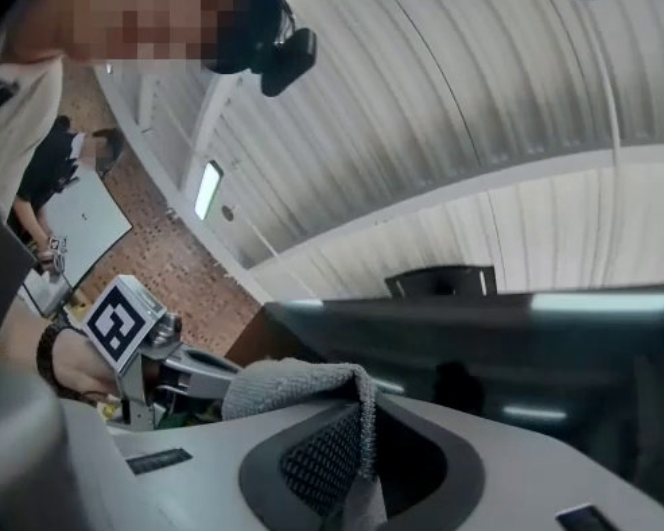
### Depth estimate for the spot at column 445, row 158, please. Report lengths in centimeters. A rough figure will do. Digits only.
112

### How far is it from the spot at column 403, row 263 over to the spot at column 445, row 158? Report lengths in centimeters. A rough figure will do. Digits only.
109

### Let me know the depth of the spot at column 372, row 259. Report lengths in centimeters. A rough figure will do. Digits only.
216

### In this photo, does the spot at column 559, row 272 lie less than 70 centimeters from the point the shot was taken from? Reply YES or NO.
NO.

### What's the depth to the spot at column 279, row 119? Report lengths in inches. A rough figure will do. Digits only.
62

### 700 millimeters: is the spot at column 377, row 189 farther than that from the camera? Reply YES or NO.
YES.

